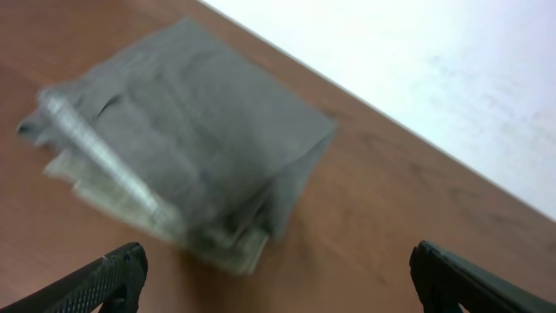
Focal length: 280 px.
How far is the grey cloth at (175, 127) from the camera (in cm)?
32.9
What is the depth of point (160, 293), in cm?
28.5
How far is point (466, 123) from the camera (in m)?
0.532
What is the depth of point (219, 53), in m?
0.418
